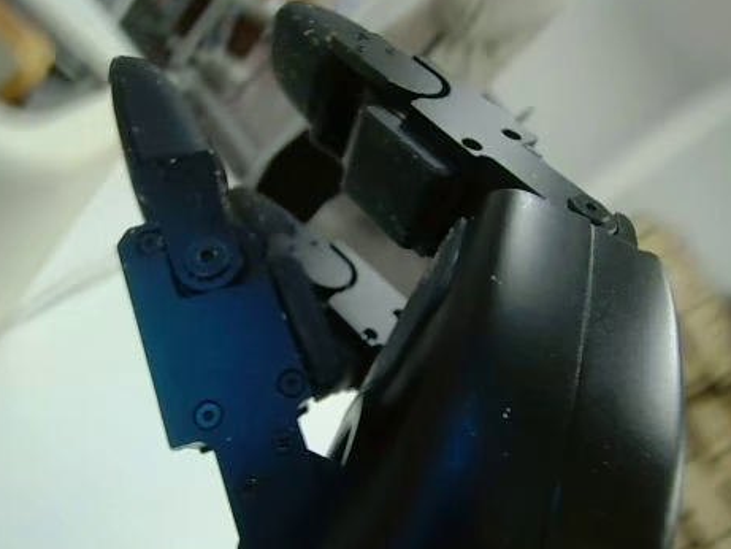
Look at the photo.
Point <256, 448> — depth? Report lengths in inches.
2.7 inches
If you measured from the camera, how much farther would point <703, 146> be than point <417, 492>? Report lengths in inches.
107.6 inches
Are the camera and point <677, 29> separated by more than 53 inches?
Yep
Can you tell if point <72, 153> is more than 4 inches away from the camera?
Yep
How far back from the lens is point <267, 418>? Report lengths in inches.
2.8 inches
